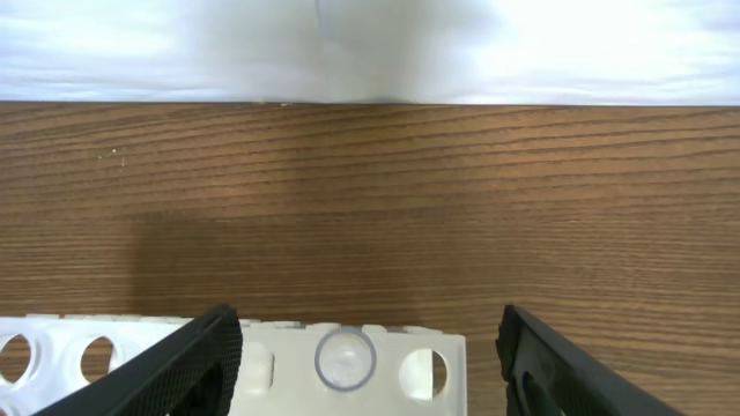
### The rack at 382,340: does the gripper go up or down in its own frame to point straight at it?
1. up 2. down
2

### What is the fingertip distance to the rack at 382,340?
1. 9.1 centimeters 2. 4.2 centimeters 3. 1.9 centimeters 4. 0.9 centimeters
2

